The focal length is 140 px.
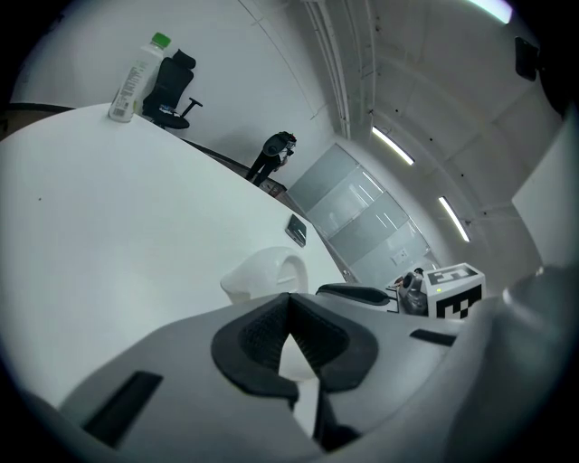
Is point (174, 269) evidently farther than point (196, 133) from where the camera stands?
No

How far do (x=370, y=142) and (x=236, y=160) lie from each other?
12.827 feet

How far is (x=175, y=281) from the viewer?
128mm

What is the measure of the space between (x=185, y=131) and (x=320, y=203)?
12.388ft

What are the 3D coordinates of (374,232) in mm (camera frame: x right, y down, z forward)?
(2473, 108, 3497)

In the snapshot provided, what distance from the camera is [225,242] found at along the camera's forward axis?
0.223 metres

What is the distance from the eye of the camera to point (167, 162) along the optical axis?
210mm

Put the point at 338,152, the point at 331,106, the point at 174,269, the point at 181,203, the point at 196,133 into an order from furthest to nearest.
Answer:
the point at 338,152
the point at 331,106
the point at 196,133
the point at 181,203
the point at 174,269

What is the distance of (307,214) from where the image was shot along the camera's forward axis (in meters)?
4.374

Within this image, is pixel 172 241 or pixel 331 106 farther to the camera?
pixel 331 106

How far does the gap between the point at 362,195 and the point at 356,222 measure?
2.671 feet

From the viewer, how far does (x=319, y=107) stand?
8.663 ft

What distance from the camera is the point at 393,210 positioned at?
10.726ft

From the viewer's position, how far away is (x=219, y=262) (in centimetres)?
19.1

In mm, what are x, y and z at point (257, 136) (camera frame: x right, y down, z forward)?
(-648, -1967, 2514)

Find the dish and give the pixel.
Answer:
(262, 274)

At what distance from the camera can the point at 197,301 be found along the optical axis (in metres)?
0.135

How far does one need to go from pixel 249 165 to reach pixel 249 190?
10.244 ft
